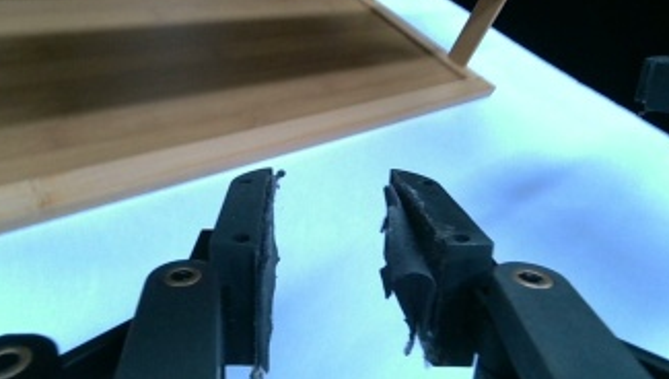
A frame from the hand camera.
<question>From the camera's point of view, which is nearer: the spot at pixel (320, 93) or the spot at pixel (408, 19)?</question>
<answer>the spot at pixel (320, 93)</answer>
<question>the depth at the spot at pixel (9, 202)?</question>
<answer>19 centimeters</answer>
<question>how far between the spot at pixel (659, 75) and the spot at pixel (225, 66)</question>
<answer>26 centimeters</answer>
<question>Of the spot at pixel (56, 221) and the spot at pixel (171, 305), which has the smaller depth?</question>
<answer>the spot at pixel (171, 305)</answer>
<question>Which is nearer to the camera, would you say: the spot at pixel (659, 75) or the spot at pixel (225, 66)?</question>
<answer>the spot at pixel (659, 75)</answer>
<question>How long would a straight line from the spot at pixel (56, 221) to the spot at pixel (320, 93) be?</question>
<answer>20 centimeters</answer>
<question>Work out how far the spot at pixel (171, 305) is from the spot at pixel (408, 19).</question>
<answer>51 centimeters</answer>
